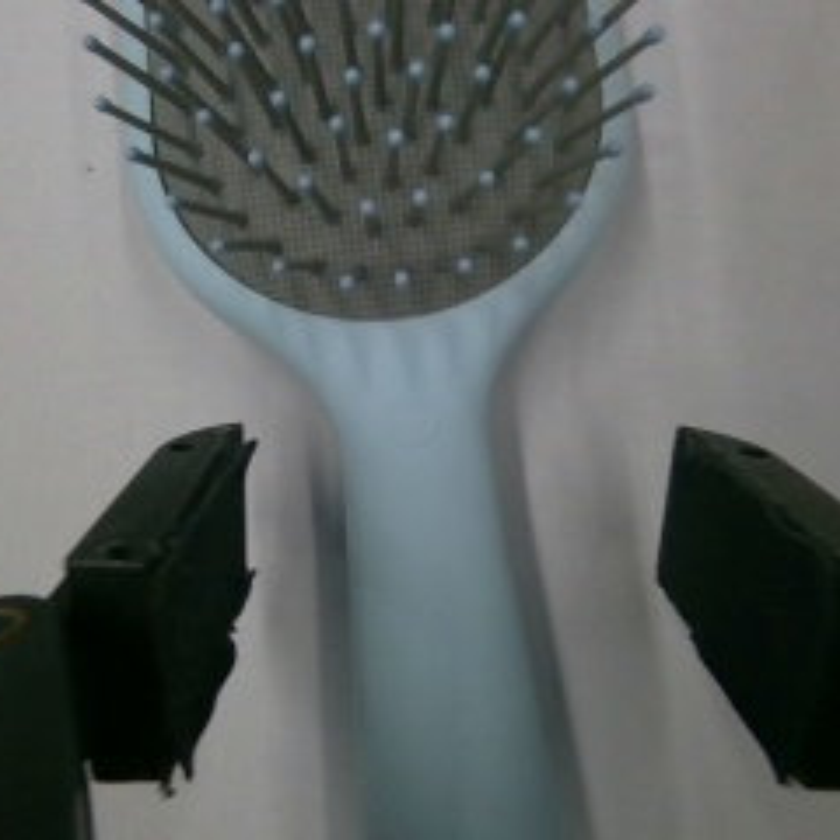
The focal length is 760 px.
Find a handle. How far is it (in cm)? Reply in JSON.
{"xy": [449, 726], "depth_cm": 9.5}
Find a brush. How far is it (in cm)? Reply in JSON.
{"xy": [383, 141], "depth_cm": 9.7}
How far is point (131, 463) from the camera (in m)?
0.12
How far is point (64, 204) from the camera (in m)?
0.12
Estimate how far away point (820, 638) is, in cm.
6.6
